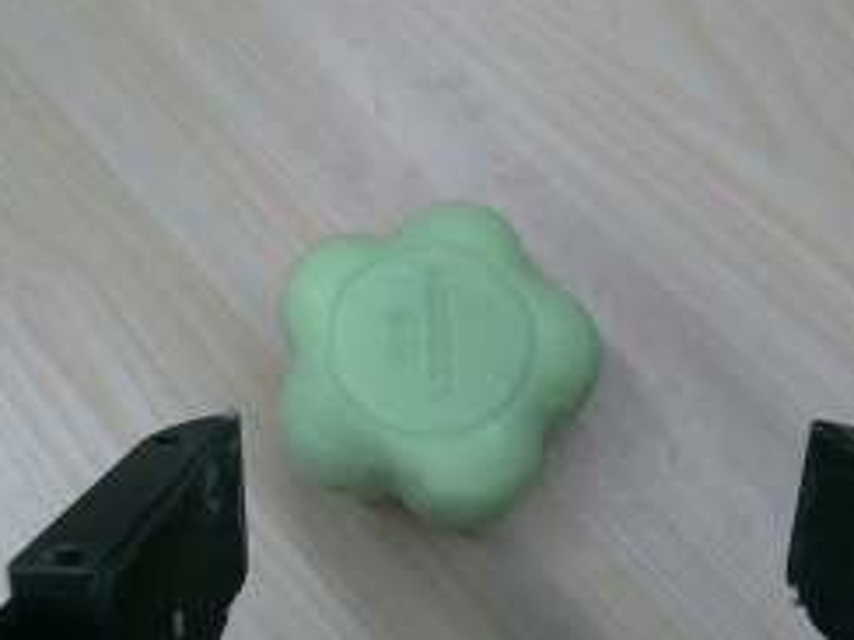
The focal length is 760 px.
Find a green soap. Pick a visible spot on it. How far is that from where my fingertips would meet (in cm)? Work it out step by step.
Where the fingertips would meet: pixel (503, 446), depth: about 11.2 cm
Green soap: pixel (442, 340), depth: about 14.2 cm
Forward = object depth - fingertip depth = 14.2 - 11.2 = 3.0 cm
Right of the fingertips: about -0.9 cm
Down from the fingertips: about -1.8 cm
Total distance = sqrt(forward^2 + right^2 + down^2) = sqrt(3.0^2 + (-0.9)^2 + (-1.8)^2) = 3.6 cm
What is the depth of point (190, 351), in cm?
17.8
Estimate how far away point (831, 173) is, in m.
0.19
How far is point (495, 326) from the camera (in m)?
0.14
